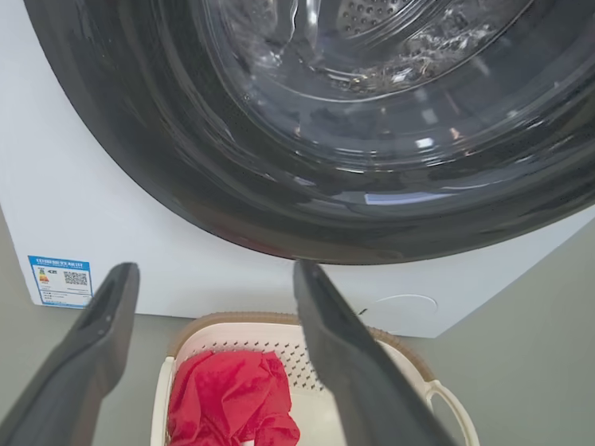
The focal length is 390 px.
Input: Can you tell how far the basket located at (207, 335) is from the camera?
A. 19.1 cm B. 41.8 cm C. 8.7 cm D. 91.6 cm
Output: B
Input: The spot at pixel (374, 256) and the spot at pixel (101, 195): which is further from the camera?
A. the spot at pixel (101, 195) B. the spot at pixel (374, 256)
Output: B
Input: Give me the depth of the spot at pixel (1, 384).
A. 40.7 cm B. 24.7 cm C. 14.9 cm
Output: A
Input: camera to the spot at pixel (442, 53) distance pls
A. 287.1 cm B. 33.1 cm C. 68.0 cm D. 139.7 cm
Output: B
Input: Tell me the distance between the camera and the spot at pixel (60, 253).
A. 112.0 cm B. 67.1 cm C. 40.2 cm
Output: C
Input: What's the distance to the spot at pixel (41, 109) from the camera position?
A. 53.4 cm B. 105.4 cm C. 27.1 cm D. 207.7 cm
Output: C
